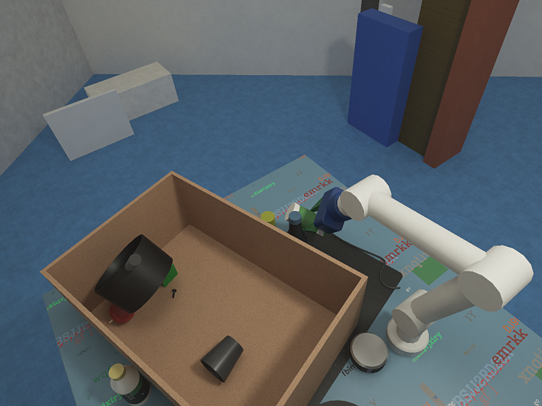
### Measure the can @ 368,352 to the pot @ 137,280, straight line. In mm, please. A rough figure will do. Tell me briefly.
The distance separating the can @ 368,352 and the pot @ 137,280 is roughly 549mm.

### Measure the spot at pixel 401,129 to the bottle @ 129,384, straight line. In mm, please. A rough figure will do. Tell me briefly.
The distance separating the spot at pixel 401,129 and the bottle @ 129,384 is roughly 2500mm.

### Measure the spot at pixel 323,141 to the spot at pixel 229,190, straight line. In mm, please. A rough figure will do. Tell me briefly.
The distance separating the spot at pixel 323,141 and the spot at pixel 229,190 is roughly 854mm.

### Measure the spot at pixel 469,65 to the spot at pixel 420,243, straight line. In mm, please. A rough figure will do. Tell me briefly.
The distance separating the spot at pixel 469,65 and the spot at pixel 420,243 is roughly 1812mm.

